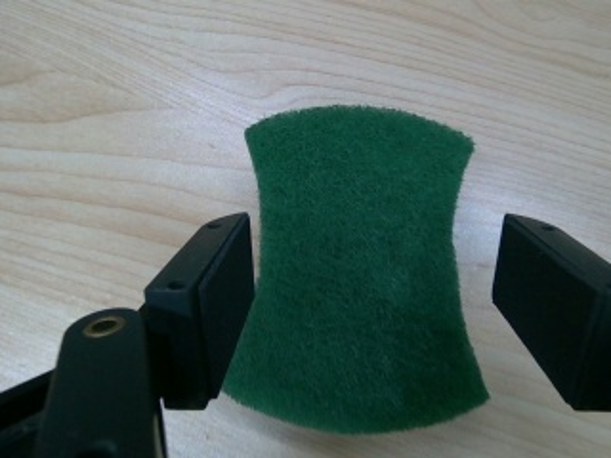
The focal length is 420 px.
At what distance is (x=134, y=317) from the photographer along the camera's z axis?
0.235 ft

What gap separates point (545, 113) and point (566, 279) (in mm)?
118

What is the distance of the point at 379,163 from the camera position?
5.78 inches

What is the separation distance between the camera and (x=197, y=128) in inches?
6.67

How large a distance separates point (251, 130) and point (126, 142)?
50 millimetres

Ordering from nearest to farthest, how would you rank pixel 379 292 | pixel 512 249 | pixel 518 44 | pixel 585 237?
pixel 512 249 < pixel 379 292 < pixel 585 237 < pixel 518 44

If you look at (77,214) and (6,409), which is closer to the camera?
(6,409)

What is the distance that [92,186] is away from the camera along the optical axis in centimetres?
16.6

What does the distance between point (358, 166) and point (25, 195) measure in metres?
0.127

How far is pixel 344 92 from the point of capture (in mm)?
170

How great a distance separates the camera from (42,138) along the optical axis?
0.568ft

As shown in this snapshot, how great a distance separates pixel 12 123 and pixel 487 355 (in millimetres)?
205

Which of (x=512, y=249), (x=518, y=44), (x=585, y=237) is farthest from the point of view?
(x=518, y=44)

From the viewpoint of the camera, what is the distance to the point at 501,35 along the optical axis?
17.3cm

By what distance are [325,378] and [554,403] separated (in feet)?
0.269

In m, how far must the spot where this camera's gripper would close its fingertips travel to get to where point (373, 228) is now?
0.031

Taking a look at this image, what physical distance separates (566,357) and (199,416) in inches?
4.59

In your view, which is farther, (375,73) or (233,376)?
(375,73)

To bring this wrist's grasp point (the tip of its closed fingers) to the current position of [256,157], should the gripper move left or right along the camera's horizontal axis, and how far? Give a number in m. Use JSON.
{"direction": "left", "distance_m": 0.036}

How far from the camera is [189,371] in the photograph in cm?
7.4

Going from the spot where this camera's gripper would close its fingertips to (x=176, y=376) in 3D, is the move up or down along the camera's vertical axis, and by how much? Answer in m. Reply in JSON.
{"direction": "down", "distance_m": 0.019}

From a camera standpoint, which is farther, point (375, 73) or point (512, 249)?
point (375, 73)

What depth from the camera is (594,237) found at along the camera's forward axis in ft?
0.492

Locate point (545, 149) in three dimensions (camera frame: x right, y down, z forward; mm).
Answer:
(97, -32, 160)

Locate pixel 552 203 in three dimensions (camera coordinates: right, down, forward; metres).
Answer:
(0.097, -0.010, 0.154)

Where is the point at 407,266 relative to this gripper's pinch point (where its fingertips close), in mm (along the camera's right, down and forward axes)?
(13, 5, 15)

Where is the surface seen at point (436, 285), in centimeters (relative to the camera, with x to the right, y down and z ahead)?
(4.1, 1.8, 12.7)
